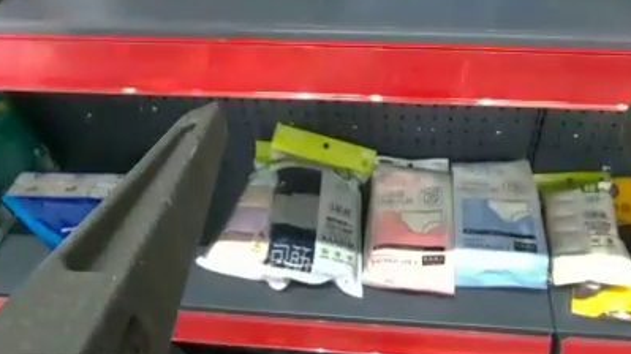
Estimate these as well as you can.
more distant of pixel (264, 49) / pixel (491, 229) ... pixel (491, 229)
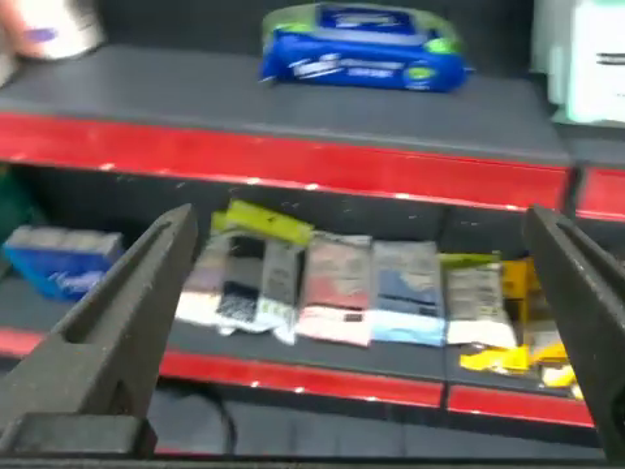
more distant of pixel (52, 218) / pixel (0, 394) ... pixel (52, 218)
